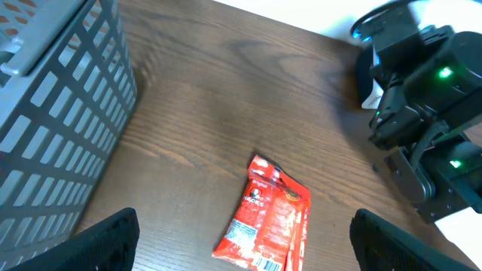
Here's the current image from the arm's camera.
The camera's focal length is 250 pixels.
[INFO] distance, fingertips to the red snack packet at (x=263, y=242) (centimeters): 30
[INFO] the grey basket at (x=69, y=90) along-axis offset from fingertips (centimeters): 13
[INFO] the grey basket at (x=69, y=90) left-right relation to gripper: left
